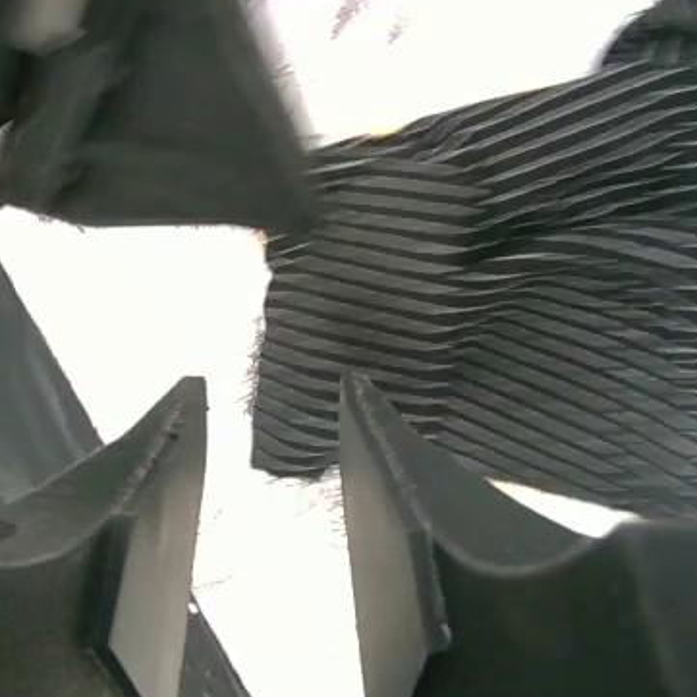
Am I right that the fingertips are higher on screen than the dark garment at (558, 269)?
No.
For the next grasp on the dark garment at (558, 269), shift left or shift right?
Right.
